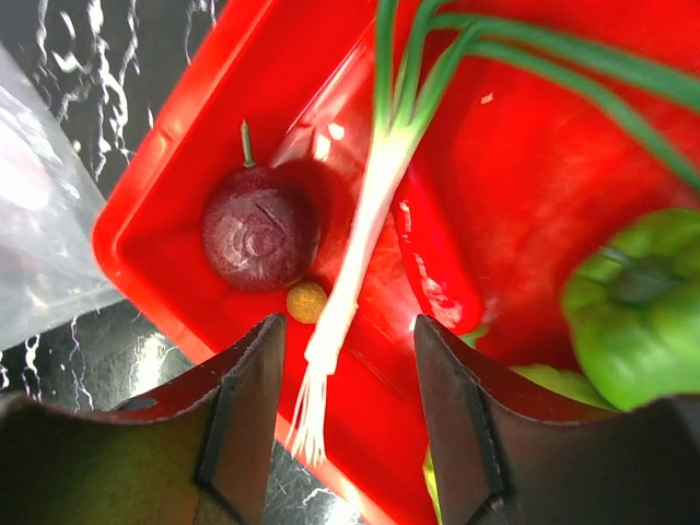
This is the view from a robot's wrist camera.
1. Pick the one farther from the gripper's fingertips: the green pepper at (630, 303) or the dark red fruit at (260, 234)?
the green pepper
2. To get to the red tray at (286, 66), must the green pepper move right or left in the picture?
left
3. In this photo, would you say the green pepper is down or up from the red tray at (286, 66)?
down
